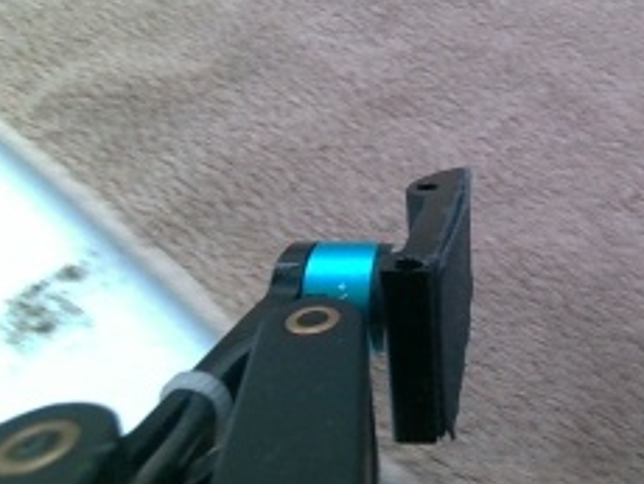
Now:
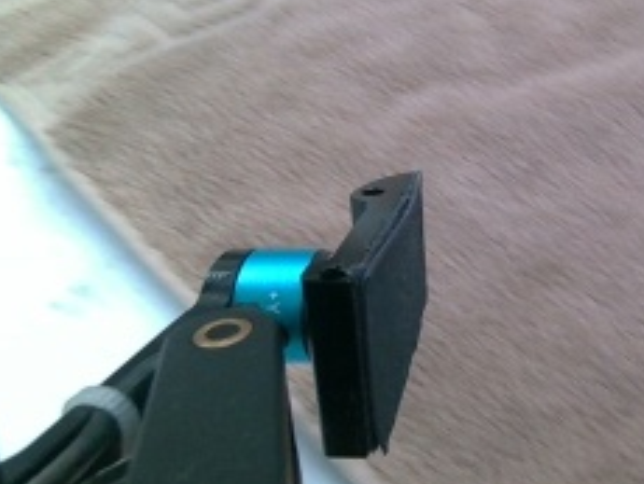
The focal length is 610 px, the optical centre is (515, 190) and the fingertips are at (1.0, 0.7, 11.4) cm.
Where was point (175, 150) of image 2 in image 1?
[17, 16]
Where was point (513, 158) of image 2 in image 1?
[370, 5]
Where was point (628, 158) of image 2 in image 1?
out of view
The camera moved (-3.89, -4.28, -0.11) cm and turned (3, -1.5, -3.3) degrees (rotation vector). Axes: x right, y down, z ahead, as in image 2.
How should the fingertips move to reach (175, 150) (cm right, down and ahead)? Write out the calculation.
Same point in image 1: (17, 16)
Lens distortion: small
Without the rotation = (17, 16) rotated by (-3, 1.5, 3.3) degrees = (59, 26)
Shift in y = 26 - 150 = -124 px
Pixels from centre = 26 - 190 = -164 px
Depth = (focal length * move down - pixels from centre * move ahead) / shift = (610 * (-4.28) - (-164) * (-0.11)) / (-124) = (-2610.8 - 18.04) / (-124) = -2628.84 / (-124) = 21.2 cm
Right of the camera = (x - centre x) * depth / focal length = (175 - 515) * 21.2 / 610 = -11.8 cm
Down from the camera = (y - centre y) * depth / focal length = (150 - 190) * 21.2 / 610 = -1.4 cm
From the fingertips = (right, down, depth) - fingertips = (-11.8, -1.4, 21.2) - (1.0, 0.7, 11.4) = (-12.8, -2.1, 9.8) cm
Between the fingers? no
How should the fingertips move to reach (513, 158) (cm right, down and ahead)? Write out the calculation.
Same point in image 1: (370, 5)
Lens distortion: small
Without the rotation = (370, 5) rotated by (-3, 1.5, 3.3) degrees = (398, 33)
Shift in y = 33 - 158 = -125 px
Pixels from centre = 33 - 190 = -157 px
Depth = (focal length * move down - pixels from centre * move ahead) / shift = (610 * (-4.28) - (-157) * (-0.11)) / (-125) = (-2610.8 - 17.27) / (-125) = -2628.07 / (-125) = 21.0 cm
Right of the camera = (x - centre x) * depth / focal length = (513 - 515) * 21.0 / 610 = -0.1 cm
Down from the camera = (y - centre y) * depth / focal length = (158 - 190) * 21.0 / 610 = -1.1 cm
From the fingertips = (right, down, depth) - fingertips = (-0.1, -1.1, 21.0) - (1.0, 0.7, 11.4) = (-1.1, -1.8, 9.6) cm
Between the fingers? no
